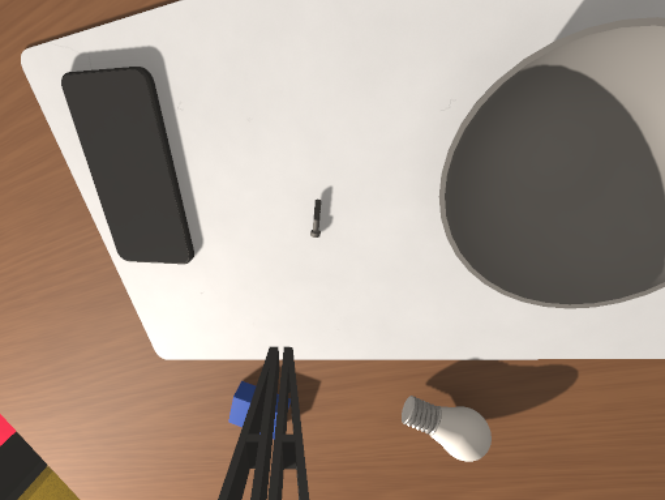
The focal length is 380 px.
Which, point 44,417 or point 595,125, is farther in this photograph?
point 44,417

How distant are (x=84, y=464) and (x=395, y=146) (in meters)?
0.622

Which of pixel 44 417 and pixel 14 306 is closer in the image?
pixel 14 306

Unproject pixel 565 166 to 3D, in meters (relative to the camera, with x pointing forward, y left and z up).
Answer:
(0.243, -0.144, 0.052)

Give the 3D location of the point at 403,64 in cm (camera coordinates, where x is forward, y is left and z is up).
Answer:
(23.7, -4.3, 11.4)

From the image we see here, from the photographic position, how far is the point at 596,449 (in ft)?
1.135

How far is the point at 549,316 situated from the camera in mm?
295

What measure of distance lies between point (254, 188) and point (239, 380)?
21.5 cm

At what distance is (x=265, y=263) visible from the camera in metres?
0.319

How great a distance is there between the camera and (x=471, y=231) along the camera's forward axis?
24.8 centimetres

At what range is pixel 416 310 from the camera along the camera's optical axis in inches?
12.32

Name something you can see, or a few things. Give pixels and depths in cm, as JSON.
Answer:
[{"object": "bolt", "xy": [316, 219], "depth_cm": 28.7}, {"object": "bowl", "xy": [597, 166], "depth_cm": 24.0}, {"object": "phone", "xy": [131, 162], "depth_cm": 29.0}, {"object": "bulb", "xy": [450, 427], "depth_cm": 32.2}]

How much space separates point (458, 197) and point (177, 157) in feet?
0.688

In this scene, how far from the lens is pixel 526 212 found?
0.259m

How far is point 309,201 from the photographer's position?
0.287 m

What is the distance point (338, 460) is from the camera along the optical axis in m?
0.419

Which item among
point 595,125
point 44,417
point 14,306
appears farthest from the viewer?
point 44,417

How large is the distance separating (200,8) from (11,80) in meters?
0.177
